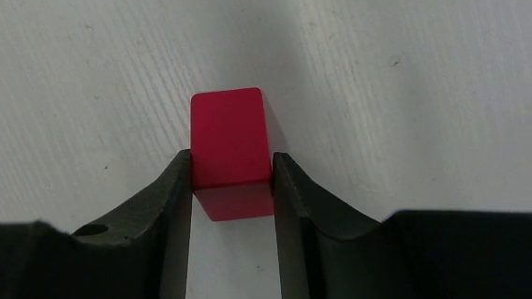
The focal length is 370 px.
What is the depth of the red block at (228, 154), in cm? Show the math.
Real size ≈ 2.8 cm
Opposite edges: (192, 158), (269, 151)
Size in pixels = √((269 - 192)² + (158 - 151)²) = 77 px
Distance from the camera = focal length × real size / size in pixels = 370 × 2.8 / 77 = 13.5 cm
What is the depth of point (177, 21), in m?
0.151
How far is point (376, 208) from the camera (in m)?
0.161
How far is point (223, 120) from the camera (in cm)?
13.9
